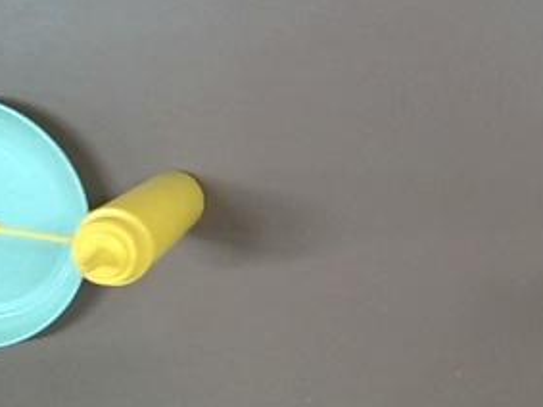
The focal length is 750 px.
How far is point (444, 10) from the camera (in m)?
0.534
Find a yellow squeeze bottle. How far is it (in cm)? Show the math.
Location: (129, 231)
Edges: (111, 199), (164, 252)
Span in pixels = √((164 - 111)² + (252 - 199)²) = 75 px
True span ≈ 4.4 cm
Distance from the camera = focal length · true span / span in pixels = 750 · 4.4 / 75 = 44.0 cm
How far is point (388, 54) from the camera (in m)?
0.541
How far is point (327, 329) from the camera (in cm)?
58.2
